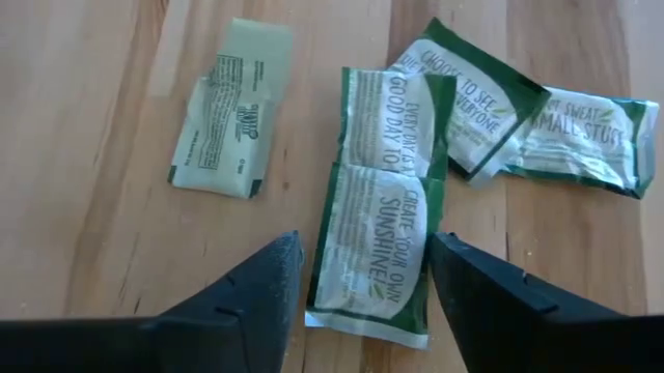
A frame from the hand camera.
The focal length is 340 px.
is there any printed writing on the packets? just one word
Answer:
yes
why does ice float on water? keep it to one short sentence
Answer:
ice floats because it's less dense than liquid water.
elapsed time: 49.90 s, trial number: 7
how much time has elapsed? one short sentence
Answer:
49.90 s have elapsed.
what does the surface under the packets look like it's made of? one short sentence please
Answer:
it looks like it's made of wood.
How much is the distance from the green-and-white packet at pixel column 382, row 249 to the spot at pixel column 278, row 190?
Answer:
40 mm.
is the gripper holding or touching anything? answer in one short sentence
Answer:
its fingers are on either side of a packet in the middle, but it's not clear that they're gripping it.
